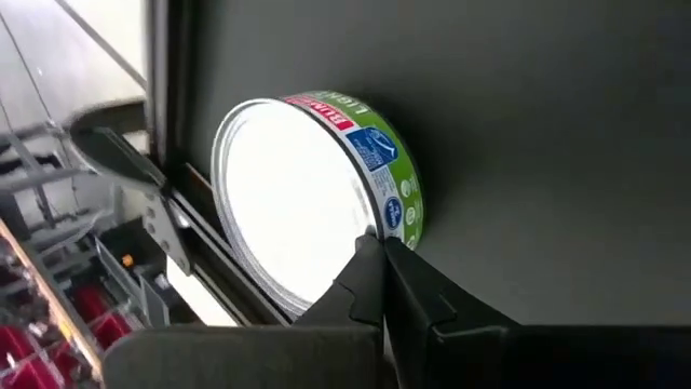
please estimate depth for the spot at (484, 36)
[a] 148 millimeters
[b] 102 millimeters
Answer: b
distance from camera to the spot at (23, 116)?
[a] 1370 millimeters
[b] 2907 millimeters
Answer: b
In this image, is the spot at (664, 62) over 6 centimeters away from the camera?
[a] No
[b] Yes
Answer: b
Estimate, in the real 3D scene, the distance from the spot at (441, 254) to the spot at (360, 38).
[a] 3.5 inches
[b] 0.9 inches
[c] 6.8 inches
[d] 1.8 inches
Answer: a
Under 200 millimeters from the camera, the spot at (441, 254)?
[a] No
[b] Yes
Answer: b
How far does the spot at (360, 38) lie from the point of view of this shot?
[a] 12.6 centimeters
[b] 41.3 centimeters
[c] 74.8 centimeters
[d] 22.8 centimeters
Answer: a
